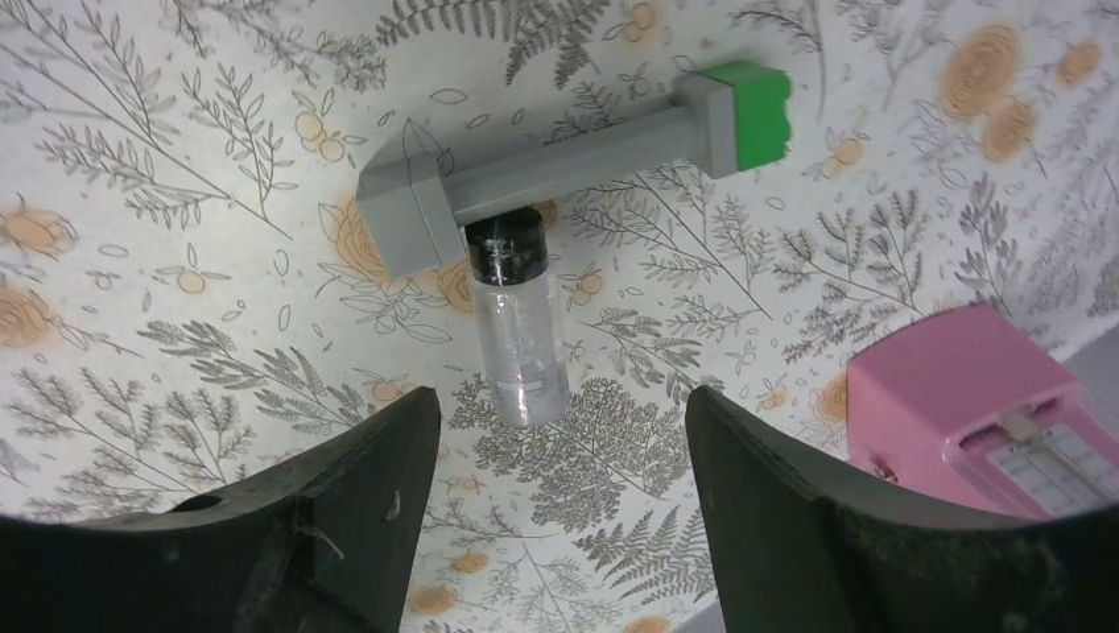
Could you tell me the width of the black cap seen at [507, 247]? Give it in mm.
Around 28 mm across.

